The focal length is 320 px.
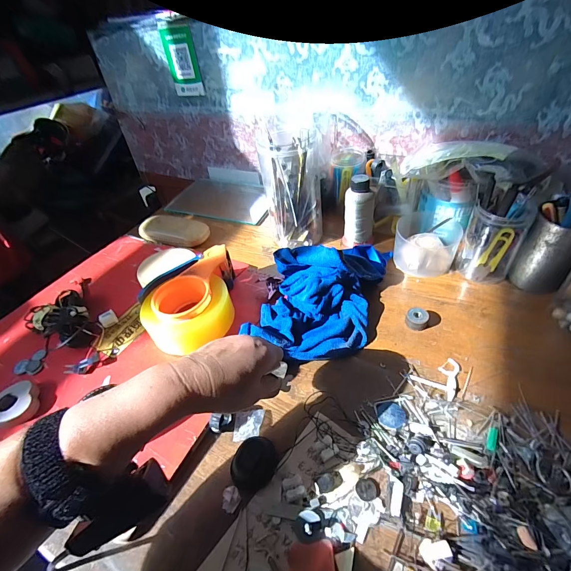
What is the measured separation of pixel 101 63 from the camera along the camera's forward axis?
772 mm

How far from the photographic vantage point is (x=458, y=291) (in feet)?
1.59

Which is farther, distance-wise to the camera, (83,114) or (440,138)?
(83,114)

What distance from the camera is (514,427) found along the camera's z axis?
333mm

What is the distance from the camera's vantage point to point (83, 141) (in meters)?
1.34

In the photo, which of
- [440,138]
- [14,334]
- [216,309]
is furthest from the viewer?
[440,138]

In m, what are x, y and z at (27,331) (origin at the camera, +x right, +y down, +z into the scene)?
(-0.397, 0.071, 0.493)

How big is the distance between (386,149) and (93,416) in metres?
0.61

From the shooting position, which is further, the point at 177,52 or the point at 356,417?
the point at 177,52

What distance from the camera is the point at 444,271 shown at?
0.51 meters

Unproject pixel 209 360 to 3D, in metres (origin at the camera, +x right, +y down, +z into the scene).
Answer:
(-0.063, 0.062, 0.265)

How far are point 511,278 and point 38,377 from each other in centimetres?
68.6

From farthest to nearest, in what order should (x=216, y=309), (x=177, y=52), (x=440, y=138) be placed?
(x=177, y=52) → (x=440, y=138) → (x=216, y=309)

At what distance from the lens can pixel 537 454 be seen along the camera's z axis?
309 mm

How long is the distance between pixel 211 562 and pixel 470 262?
501 mm

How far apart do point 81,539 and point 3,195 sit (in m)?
1.28

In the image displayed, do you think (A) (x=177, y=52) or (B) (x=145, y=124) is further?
(B) (x=145, y=124)

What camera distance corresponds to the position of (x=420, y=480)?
30.8 centimetres

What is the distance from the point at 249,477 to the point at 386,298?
310mm

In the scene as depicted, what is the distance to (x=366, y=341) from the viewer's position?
43.1 cm

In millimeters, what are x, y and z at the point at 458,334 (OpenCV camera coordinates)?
(234, 66, 431)

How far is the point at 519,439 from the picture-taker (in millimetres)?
321

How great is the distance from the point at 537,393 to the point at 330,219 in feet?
1.52
